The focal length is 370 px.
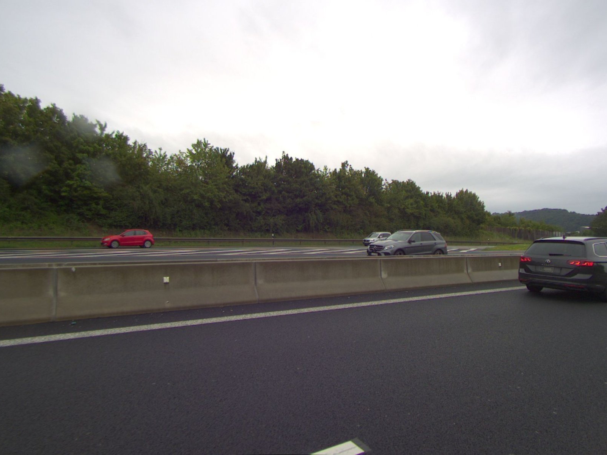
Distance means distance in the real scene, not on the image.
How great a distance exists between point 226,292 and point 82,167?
32693mm

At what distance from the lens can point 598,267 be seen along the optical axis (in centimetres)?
859

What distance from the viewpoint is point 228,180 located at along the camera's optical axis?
4593 centimetres

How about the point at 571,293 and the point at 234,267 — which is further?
the point at 571,293

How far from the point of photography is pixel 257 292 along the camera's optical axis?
7584mm

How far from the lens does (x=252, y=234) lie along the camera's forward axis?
4429 cm

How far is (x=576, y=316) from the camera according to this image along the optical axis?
6.94 m

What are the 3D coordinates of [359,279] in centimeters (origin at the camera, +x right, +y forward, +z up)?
(135, 913, -121)

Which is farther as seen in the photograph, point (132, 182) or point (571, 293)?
point (132, 182)

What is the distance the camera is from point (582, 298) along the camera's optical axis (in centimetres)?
885

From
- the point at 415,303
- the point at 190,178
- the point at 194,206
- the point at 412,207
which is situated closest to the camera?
the point at 415,303

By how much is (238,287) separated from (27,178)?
40.0m

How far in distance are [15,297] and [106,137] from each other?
121ft

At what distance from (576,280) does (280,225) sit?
4090 centimetres

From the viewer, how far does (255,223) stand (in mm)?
45746

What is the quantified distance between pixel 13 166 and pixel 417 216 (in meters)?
60.9

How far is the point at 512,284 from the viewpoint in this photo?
9917mm

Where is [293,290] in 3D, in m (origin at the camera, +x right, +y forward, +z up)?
(-0.21, 7.99, -1.30)

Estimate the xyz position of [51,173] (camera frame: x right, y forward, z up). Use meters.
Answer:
(-23.59, 33.88, 4.88)

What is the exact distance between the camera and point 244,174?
153 feet

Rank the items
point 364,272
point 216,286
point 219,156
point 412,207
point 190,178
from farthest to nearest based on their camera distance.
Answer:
point 412,207 → point 219,156 → point 190,178 → point 364,272 → point 216,286

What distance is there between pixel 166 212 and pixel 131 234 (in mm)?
9378

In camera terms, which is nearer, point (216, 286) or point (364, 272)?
point (216, 286)
